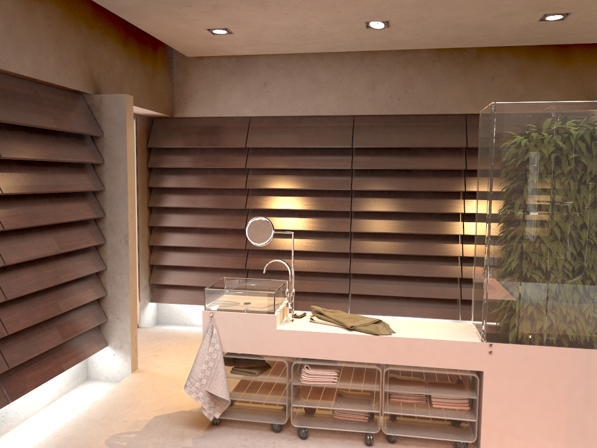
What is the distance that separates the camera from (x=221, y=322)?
9.46 ft

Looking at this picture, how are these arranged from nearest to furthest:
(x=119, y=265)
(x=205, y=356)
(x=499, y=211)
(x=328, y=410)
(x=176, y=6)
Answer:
(x=499, y=211), (x=205, y=356), (x=328, y=410), (x=176, y=6), (x=119, y=265)

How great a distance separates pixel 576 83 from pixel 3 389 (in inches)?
184

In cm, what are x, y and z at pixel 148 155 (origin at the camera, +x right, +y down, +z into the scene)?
(-145, -66, 501)

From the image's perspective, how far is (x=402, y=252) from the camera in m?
4.60

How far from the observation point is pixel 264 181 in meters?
4.81

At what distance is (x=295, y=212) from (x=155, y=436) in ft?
8.09

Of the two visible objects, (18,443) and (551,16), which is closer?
(18,443)

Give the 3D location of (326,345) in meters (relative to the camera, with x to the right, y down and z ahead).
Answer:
(0.15, 0.65, 2.78)

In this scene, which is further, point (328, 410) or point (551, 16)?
point (551, 16)

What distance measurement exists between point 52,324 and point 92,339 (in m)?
0.46

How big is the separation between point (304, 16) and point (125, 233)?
6.36 ft

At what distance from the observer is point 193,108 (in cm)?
492

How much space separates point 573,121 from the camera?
8.09 ft

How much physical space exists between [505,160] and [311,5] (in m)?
1.56

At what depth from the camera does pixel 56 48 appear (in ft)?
10.6

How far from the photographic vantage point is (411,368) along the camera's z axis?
2.74m

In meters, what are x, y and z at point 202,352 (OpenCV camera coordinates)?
(-0.53, 0.70, 2.84)

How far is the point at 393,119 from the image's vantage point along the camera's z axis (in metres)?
4.65

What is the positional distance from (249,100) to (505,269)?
302 centimetres

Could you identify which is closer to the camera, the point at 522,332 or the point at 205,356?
the point at 522,332

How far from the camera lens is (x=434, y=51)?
4.48m

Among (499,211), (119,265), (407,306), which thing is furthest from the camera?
(407,306)
